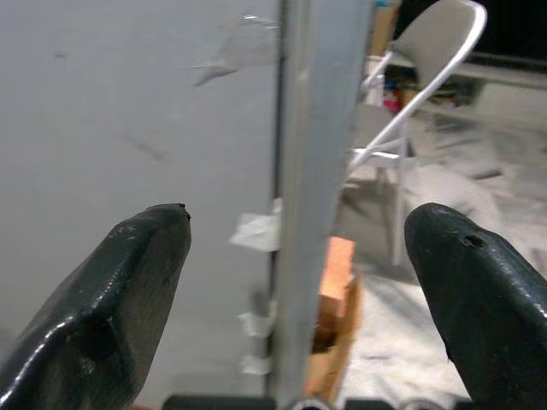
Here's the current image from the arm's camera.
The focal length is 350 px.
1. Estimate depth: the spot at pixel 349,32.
It's roughly 7.2 in from the lens.
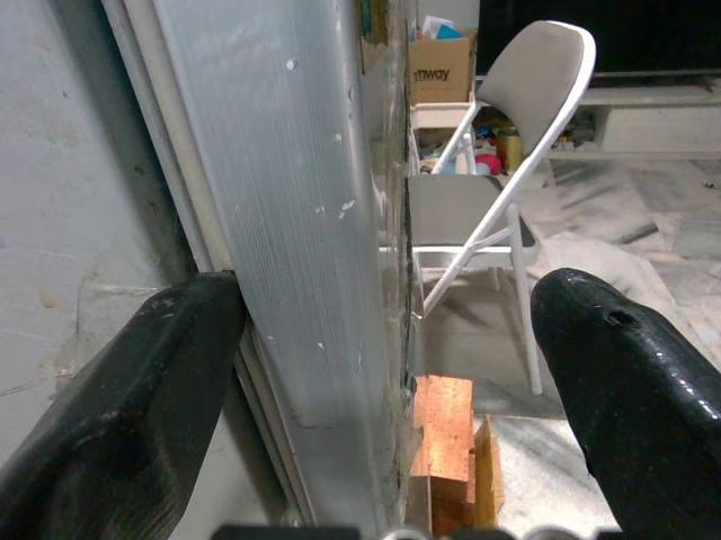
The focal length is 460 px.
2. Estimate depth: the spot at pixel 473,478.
It's roughly 29.6 in from the lens.
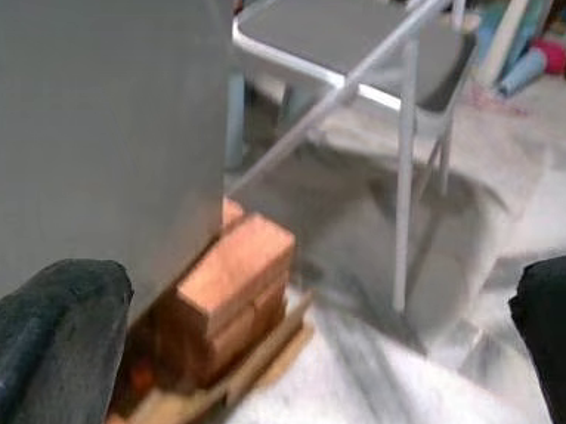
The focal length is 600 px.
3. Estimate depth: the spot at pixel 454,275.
It's roughly 45.0 in from the lens.
